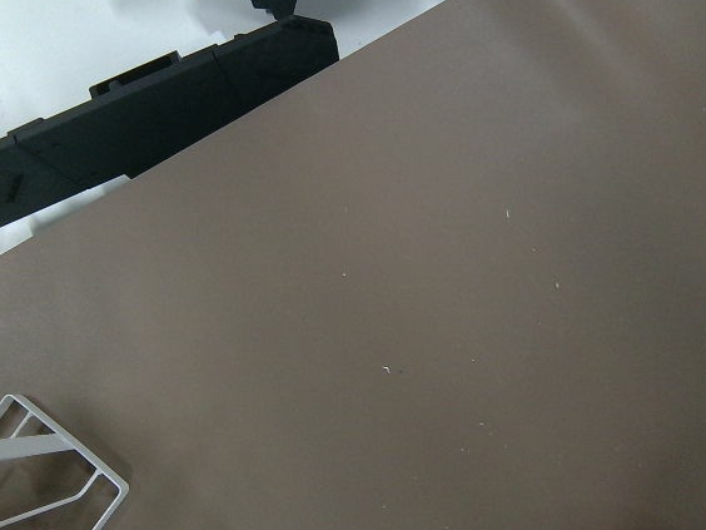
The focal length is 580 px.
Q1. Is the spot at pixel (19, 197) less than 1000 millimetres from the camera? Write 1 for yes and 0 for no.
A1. 1

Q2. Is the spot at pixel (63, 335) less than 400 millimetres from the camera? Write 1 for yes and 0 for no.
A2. 0

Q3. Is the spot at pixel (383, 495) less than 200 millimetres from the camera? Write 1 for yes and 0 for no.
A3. 0

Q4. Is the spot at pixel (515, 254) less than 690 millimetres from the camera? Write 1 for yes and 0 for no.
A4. 1

